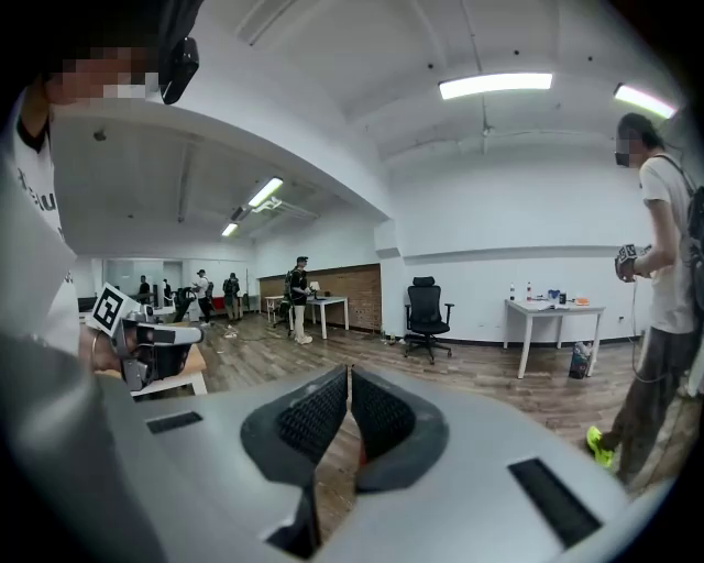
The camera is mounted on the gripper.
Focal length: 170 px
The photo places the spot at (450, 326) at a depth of 2.46 meters.
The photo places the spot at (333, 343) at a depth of 2.84 meters.
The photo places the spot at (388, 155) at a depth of 2.34 meters.
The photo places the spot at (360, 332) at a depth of 3.43 meters.
